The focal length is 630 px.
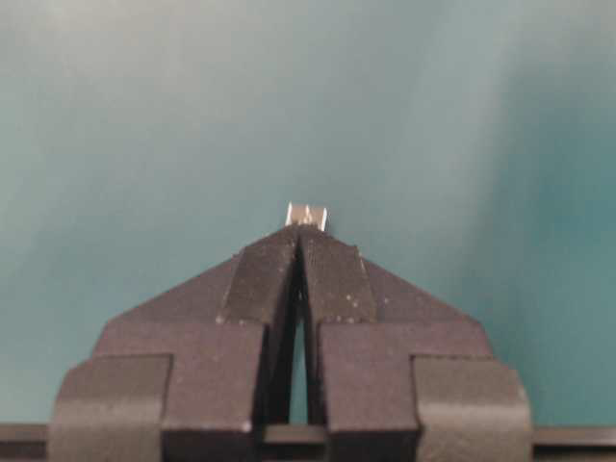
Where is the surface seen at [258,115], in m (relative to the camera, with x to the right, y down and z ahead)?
(-0.016, -0.042, 0.214)

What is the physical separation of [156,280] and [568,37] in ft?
0.55

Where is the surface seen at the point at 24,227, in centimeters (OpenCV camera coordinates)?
(-8.7, -0.3, 19.5)

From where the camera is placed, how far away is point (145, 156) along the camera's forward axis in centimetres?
20.6

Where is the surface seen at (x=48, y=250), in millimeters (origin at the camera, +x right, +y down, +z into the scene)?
(-79, 4, 192)

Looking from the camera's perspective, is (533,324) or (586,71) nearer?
(533,324)

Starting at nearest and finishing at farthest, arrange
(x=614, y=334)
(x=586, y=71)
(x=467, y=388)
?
(x=467, y=388)
(x=614, y=334)
(x=586, y=71)

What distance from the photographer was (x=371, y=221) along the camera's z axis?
195 millimetres

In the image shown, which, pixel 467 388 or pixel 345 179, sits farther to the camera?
pixel 345 179

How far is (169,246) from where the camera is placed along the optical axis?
0.19 meters

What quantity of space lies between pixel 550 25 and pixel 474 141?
6.1cm

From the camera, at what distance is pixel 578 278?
0.19 meters

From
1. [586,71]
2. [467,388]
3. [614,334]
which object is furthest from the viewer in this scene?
[586,71]

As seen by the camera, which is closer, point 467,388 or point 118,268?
point 467,388

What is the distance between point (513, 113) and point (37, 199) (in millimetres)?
160

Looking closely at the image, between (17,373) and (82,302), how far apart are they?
0.085ft

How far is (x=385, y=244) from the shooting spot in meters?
0.19

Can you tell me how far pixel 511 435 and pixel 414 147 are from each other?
0.15 metres

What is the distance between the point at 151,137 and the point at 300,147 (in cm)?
5.0

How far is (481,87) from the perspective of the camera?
0.22 meters

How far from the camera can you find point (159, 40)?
0.746ft

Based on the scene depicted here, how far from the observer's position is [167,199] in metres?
0.20

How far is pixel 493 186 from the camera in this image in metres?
0.20
